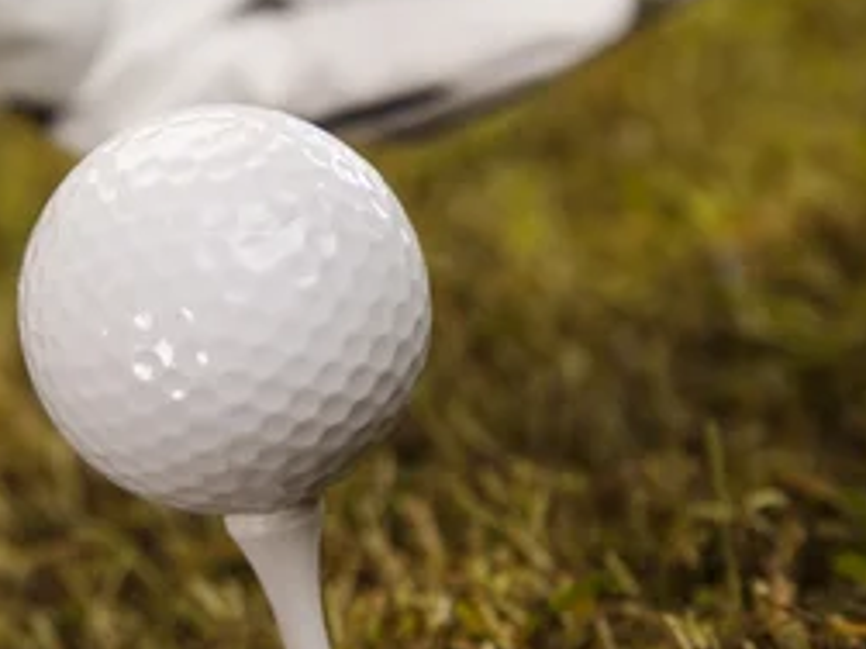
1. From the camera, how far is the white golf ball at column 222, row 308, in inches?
I'd say 11.5 in.
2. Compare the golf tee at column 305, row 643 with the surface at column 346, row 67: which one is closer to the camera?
The golf tee at column 305, row 643, it seems.
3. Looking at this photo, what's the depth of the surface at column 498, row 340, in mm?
Its depth is about 447 mm.
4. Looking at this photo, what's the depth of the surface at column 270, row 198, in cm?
That's 29.5 cm.
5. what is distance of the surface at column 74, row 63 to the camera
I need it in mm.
About 435 mm.
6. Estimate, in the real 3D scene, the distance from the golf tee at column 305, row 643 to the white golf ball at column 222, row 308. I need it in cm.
That's roughly 3.8 cm.
